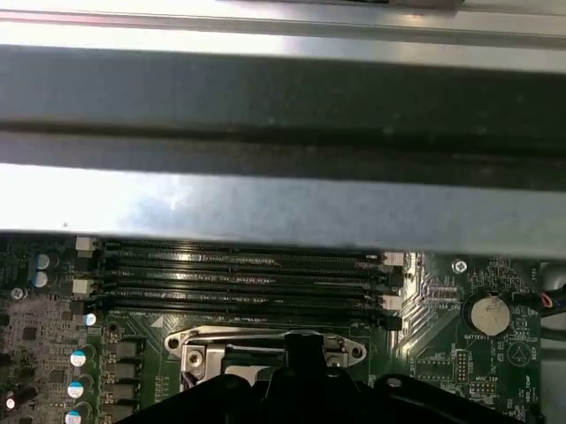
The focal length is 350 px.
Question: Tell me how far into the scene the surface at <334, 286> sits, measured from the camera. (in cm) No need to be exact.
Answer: 18 centimetres

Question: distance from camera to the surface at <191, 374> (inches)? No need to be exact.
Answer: 7 inches

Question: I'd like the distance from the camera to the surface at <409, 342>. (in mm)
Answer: 180 millimetres

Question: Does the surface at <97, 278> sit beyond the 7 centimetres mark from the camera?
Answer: yes

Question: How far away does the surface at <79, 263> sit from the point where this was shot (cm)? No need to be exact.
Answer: 16 centimetres

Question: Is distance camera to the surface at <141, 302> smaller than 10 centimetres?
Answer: no

